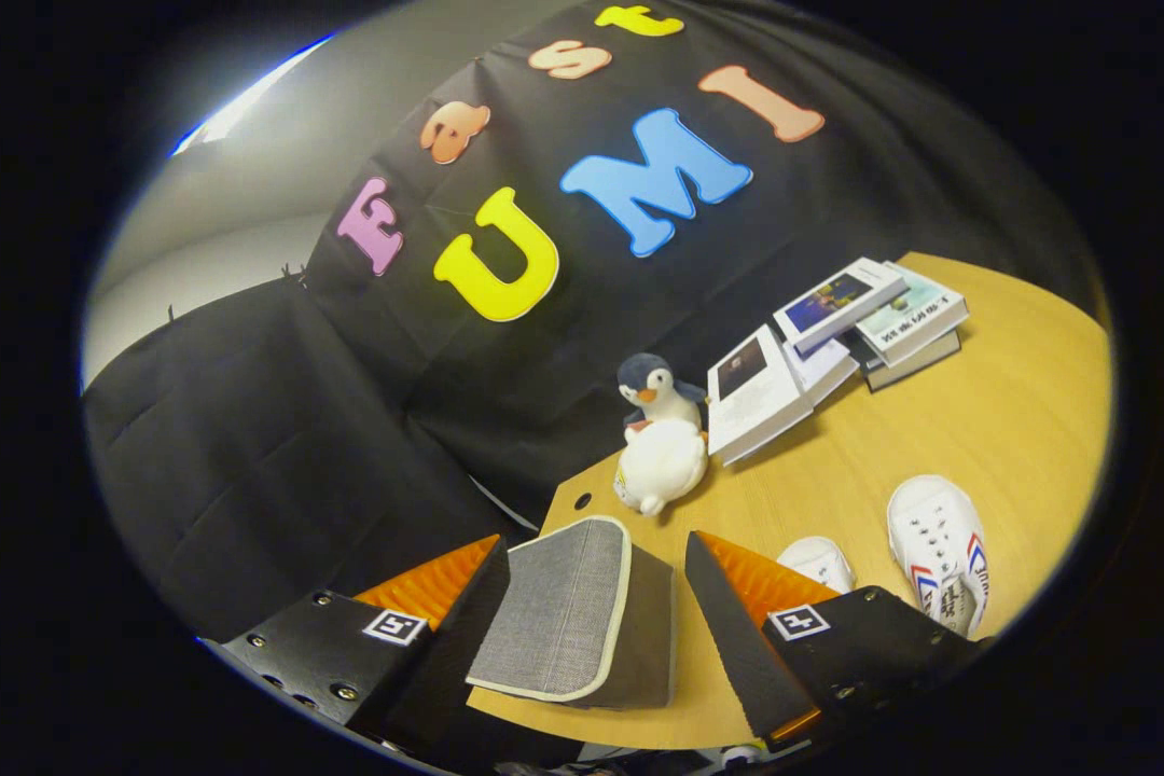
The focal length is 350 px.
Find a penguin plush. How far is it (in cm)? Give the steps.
Pixel: (666, 400)
Opposite edges: (625, 398), (701, 388)
Span in pixels = √((701 − 625)² + (398 − 388)²) = 77 px
Real span ≈ 14.1 cm
Depth = focal length × real span / span in pixels = 350 × 14.1 / 77 = 64.1 cm
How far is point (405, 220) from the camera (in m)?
0.783
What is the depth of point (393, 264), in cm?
86.1
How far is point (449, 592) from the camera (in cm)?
9.3
